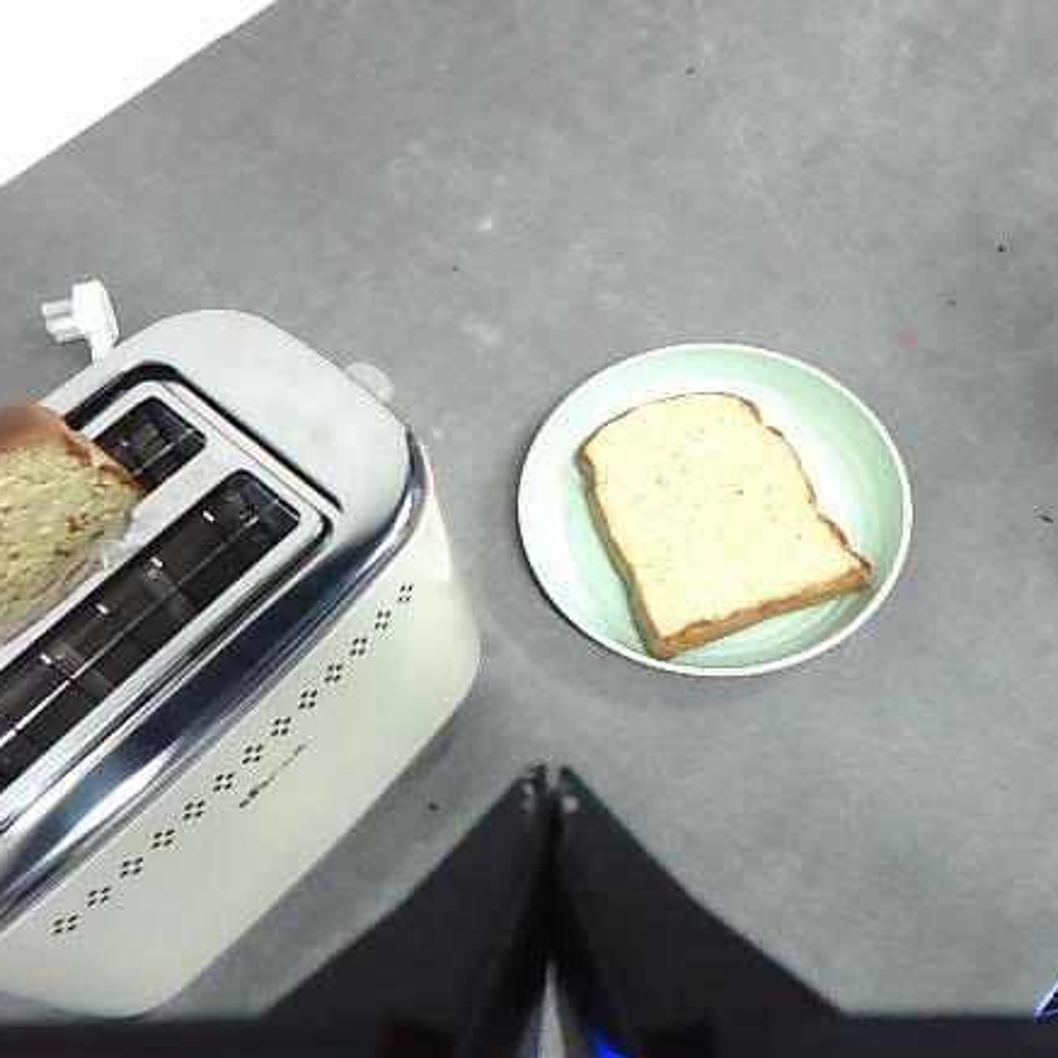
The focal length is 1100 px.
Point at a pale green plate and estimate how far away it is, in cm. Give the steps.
Pixel: (851, 458)
Endpoints: (519, 509), (911, 509)
Apparent span = 911 − 519 = 392 px
Real span ≈ 20.3 cm
Depth = focal length × real span ÷ apparent span = 1100 × 20.3 ÷ 392 = 57.0 cm
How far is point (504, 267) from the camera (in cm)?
67.7
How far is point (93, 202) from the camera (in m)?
0.72
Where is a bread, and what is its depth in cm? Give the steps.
Pixel: (720, 543)
Endpoints: (611, 550), (805, 475)
Apparent span = √((805 − 611)² + (550 − 475)²) = 208 px
Real span ≈ 11.4 cm
Depth = focal length × real span ÷ apparent span = 1100 × 11.4 ÷ 208 = 60.3 cm
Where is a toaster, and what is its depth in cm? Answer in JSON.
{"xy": [59, 824], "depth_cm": 34.7}
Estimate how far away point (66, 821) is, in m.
0.35
